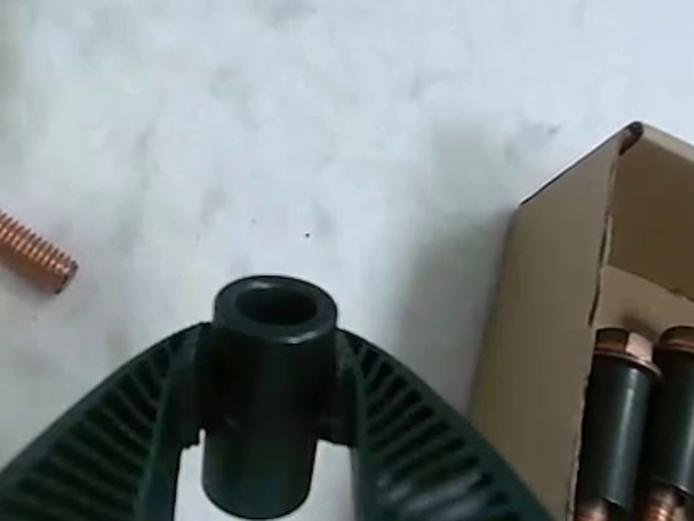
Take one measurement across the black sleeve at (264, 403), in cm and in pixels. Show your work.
Real size ≈ 4.3 cm
Edge pixels: (259, 520), (271, 277)
Size in pixels = sqrt((271 - 259)^2 + (520 - 277)^2) = 243 px
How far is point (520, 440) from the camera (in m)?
0.171
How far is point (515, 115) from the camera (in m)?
0.242
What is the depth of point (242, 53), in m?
0.221
